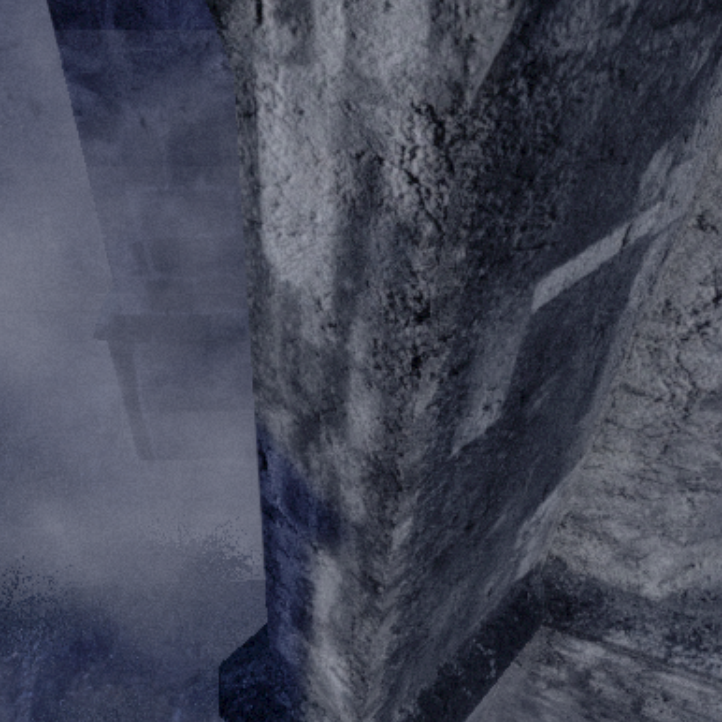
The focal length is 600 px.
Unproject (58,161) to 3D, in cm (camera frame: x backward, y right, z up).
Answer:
(-731, -391, 257)

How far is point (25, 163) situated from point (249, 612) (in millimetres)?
6320

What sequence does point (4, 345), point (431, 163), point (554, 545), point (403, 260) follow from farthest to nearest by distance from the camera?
point (4, 345) > point (554, 545) > point (403, 260) > point (431, 163)

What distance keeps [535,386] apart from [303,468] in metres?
0.63

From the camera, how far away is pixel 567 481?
96.7 inches

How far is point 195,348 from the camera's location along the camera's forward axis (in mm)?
4628

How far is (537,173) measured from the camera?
42.7 inches

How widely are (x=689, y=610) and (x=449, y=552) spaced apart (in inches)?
62.5

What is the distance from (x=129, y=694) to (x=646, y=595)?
3777 millimetres

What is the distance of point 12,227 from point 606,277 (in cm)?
863

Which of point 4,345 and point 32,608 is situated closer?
point 32,608

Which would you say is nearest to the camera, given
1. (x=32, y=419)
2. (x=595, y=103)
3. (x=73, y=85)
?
(x=595, y=103)

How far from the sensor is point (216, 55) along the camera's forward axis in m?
3.52

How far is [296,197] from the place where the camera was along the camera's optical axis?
3.73 ft

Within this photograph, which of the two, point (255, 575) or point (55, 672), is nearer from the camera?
point (55, 672)

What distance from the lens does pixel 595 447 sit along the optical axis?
8.14 feet

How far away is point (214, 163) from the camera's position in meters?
3.90

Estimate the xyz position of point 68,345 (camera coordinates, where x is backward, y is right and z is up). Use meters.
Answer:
(-8.21, -4.29, 0.23)

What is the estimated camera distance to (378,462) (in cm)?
131

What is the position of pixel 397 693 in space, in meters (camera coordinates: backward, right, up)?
(-2.13, 0.12, -1.19)

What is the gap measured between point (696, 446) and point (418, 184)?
1.87 m

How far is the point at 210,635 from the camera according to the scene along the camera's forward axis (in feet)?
16.3

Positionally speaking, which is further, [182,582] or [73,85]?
[182,582]
